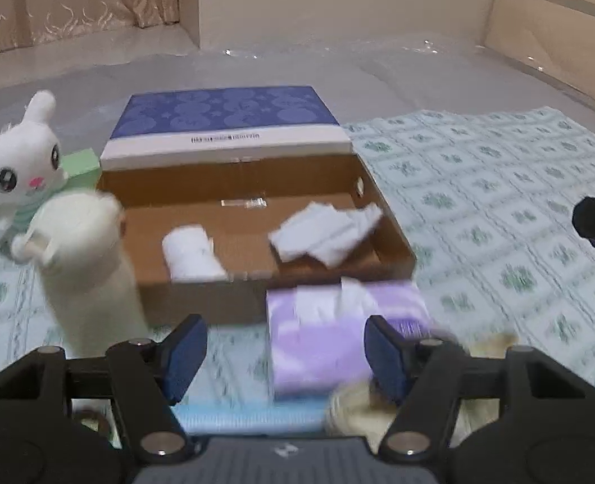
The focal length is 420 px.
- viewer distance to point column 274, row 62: 1.08 m
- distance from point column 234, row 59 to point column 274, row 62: 0.12 m
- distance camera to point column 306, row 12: 1.28 m
